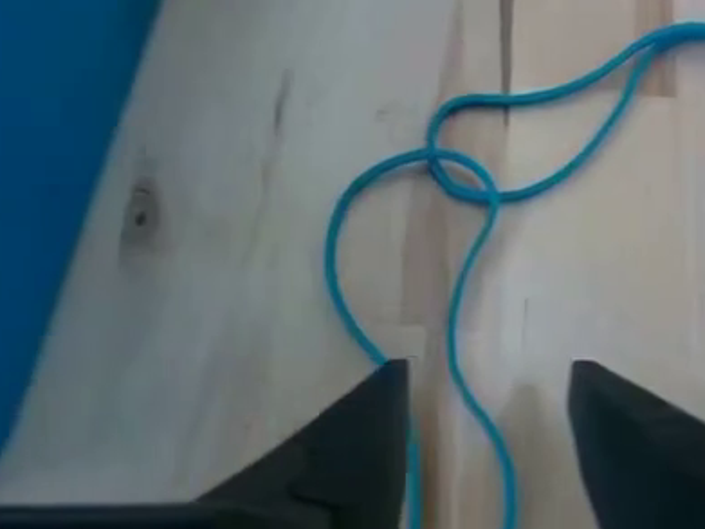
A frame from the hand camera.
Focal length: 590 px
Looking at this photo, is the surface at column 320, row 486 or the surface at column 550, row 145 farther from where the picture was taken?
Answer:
the surface at column 550, row 145
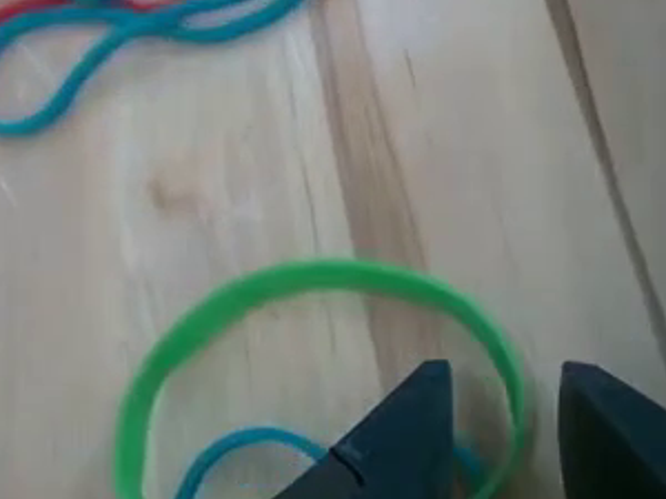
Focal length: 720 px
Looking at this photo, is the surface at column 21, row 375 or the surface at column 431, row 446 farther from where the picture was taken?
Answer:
the surface at column 21, row 375
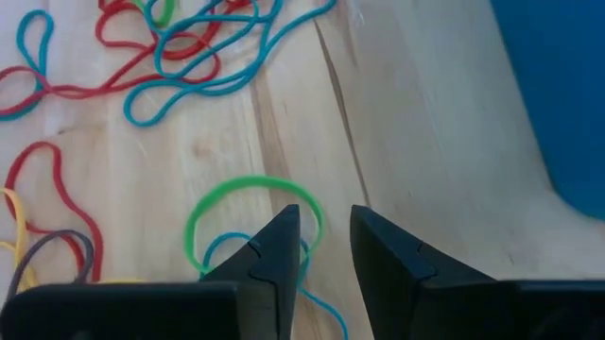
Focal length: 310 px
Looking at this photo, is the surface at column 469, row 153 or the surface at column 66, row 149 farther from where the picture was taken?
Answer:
the surface at column 66, row 149
